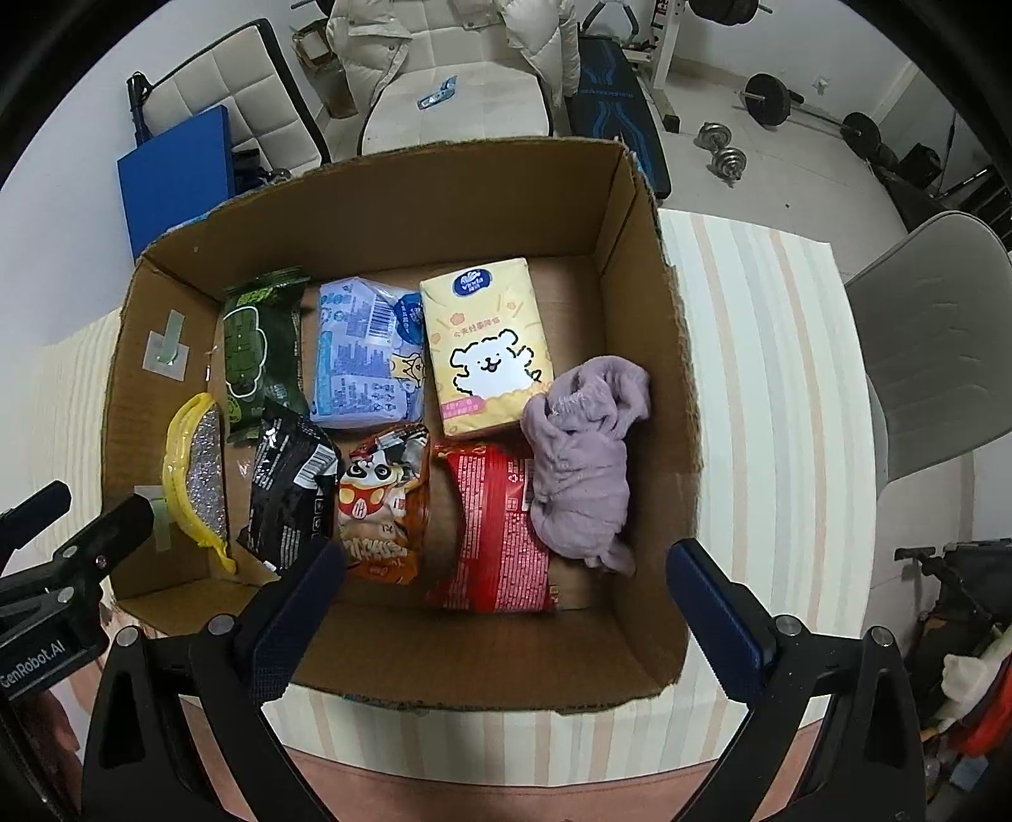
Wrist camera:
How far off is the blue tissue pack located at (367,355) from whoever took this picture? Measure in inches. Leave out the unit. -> 8.6
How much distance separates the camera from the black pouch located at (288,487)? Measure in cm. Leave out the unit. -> 20.7
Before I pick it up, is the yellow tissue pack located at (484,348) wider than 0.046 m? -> yes
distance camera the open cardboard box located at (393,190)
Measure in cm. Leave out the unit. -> 17.8
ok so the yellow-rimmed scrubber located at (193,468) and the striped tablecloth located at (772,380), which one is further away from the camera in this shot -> striped tablecloth
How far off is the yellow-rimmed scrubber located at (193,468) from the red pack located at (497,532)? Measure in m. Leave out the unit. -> 0.217
